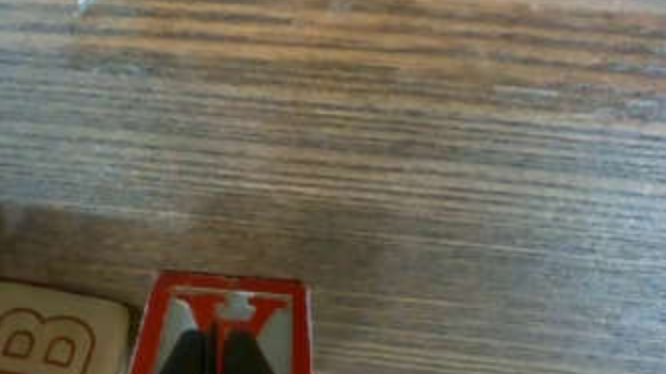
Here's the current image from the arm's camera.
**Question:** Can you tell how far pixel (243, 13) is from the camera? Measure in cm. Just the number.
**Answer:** 9.5

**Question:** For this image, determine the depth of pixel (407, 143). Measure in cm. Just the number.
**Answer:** 10.9

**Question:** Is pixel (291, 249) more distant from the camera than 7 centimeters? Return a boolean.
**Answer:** True

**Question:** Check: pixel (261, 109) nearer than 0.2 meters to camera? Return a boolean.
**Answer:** True

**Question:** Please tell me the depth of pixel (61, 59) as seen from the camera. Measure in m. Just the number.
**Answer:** 0.097

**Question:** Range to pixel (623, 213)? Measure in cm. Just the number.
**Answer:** 11.9

